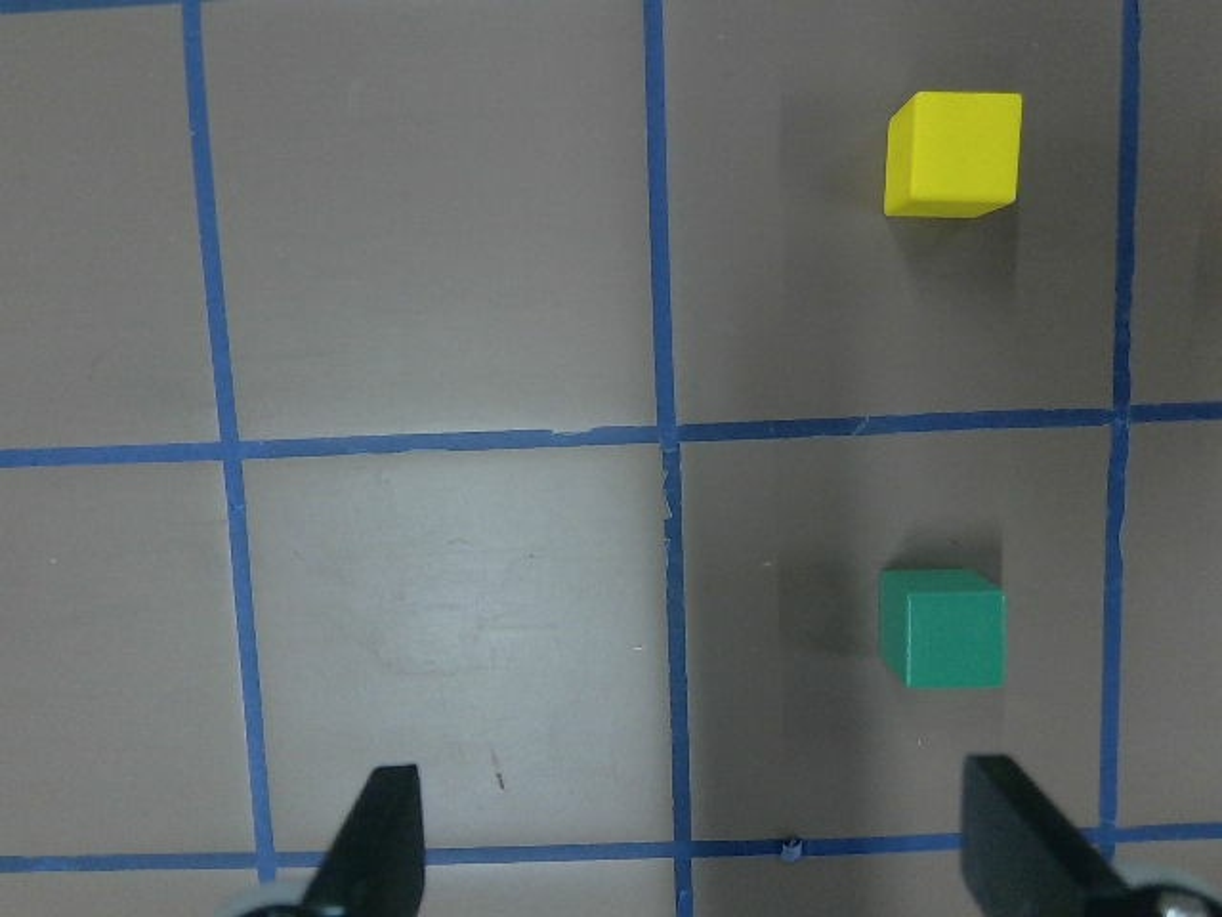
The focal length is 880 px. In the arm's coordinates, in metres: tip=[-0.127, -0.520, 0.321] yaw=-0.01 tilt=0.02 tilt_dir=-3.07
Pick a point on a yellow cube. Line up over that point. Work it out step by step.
Yellow cube: pixel (951, 142)
Going straight down, the gripper lands at: (653, 502)
Error right in the image: about 0.141 m
Error up in the image: about 0.176 m
Image right, in the arm's axes = (cos(yaw), sin(yaw)) = (cos(-0.01), sin(-0.01)) = (1.000, -0.010)
Image up, in the arm's axes = (-sin(yaw), cos(yaw)) = (0.010, 1.000)
Move = error right * image right + error up * image up = 0.141 * (1.000, -0.010) + 0.176 * (0.010, 1.000) = (0.143, 0.175) m
New position = tip + move = (-0.127, -0.520) + (0.143, 0.175) = (0.016, -0.345) m
Length of the move = sqrt(0.143^2 + 0.175^2) = 0.226 m
Already lined up (within 0.02 m)? 0.226 >= 0.02, so no
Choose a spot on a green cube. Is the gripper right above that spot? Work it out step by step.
Green cube: pixel (940, 616)
Going straight down, the gripper lands at: (653, 502)
Error right in the image: about 0.144 m
Error up in the image: about -0.053 m
Image right, in the arm's axes = (cos(yaw), sin(yaw)) = (cos(-0.01), sin(-0.01)) = (1.000, -0.010)
Image up, in the arm's axes = (-sin(yaw), cos(yaw)) = (0.010, 1.000)
Move = error right * image right + error up * image up = 0.144 * (1.000, -0.010) + (-0.053) * (0.010, 1.000) = (0.143, -0.054) m
New position = tip + move = (-0.127, -0.520) + (0.143, -0.054) = (0.016, -0.574) m
Length of the move = sqrt(0.143^2 + (-0.054)^2) = 0.153 m
Lined up (within 0.02 m)? 0.153 >= 0.02, so no
